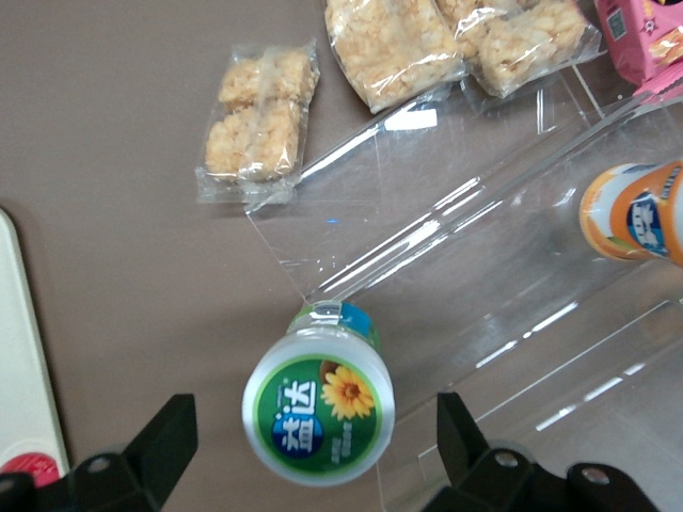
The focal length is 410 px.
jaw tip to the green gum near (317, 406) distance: 0.011m
